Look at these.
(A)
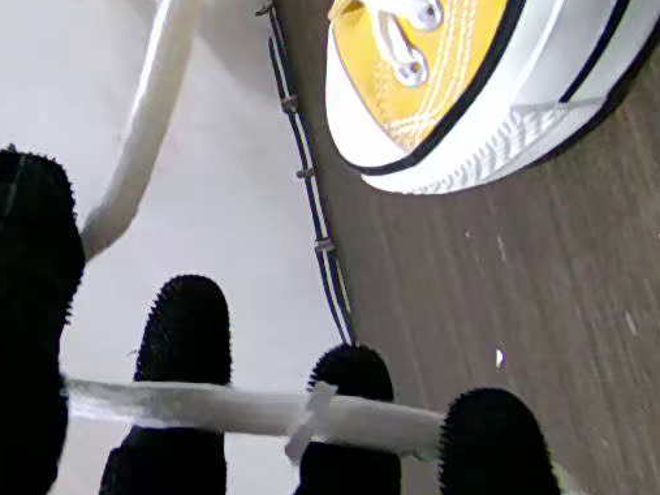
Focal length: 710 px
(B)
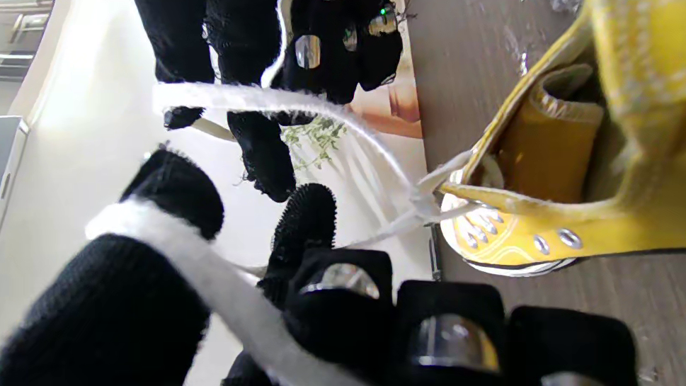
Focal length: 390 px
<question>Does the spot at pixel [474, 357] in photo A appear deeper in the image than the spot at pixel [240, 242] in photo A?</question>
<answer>Nope.</answer>
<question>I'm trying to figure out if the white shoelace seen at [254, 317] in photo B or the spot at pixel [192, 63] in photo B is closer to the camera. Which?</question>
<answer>It's the white shoelace seen at [254, 317] in photo B.</answer>
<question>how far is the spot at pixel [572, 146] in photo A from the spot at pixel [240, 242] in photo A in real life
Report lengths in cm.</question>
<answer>Around 29 cm, point to point.</answer>
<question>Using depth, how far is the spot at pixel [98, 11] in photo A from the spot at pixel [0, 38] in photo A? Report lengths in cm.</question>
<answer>They're about 7 cm apart.</answer>
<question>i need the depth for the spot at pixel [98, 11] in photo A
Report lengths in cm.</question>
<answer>Around 44 cm.</answer>
